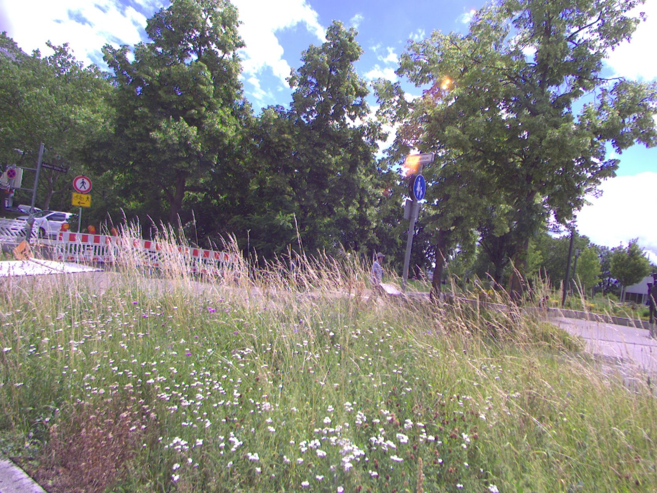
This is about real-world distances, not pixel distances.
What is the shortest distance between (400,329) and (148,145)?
14.0m

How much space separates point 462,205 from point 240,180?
10503 millimetres

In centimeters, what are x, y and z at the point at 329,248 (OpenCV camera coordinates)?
(8, 13, 2214)

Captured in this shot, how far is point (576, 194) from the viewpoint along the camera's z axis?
40.8ft

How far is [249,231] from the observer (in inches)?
804

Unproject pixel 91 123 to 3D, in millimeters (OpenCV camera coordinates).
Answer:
(-10676, -5363, 19198)

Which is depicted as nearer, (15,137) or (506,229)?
(506,229)

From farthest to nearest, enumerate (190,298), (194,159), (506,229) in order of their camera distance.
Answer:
(194,159)
(506,229)
(190,298)

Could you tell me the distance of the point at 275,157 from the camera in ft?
59.5

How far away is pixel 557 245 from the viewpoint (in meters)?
68.5

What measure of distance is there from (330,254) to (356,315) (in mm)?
14893

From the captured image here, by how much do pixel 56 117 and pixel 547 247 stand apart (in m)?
72.0

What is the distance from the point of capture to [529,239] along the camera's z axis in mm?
11579

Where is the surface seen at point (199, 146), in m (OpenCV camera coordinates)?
(-4.82, -3.62, 15.64)

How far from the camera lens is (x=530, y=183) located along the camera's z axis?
12.0 meters

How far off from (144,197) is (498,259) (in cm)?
2228

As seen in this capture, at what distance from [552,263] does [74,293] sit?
79.3 meters

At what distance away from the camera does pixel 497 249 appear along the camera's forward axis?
27.7 metres

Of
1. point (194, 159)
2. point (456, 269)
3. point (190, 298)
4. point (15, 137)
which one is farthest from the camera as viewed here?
point (456, 269)

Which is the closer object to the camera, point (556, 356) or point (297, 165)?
point (556, 356)

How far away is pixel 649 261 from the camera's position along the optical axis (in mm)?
29696

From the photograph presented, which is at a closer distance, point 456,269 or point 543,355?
point 543,355

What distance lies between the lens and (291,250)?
1687 centimetres
